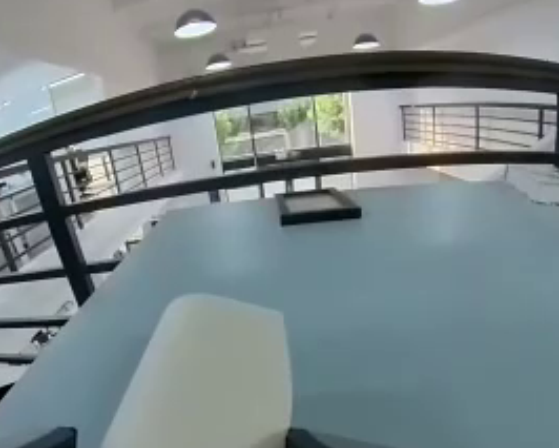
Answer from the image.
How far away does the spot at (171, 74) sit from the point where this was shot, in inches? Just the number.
217.6
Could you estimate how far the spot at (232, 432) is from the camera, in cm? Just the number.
8.0
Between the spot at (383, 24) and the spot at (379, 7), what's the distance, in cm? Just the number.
30.9
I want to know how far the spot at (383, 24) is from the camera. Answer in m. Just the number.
5.592
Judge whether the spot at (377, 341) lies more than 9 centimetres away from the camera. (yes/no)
Yes.
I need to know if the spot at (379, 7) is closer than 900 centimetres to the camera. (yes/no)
Yes.
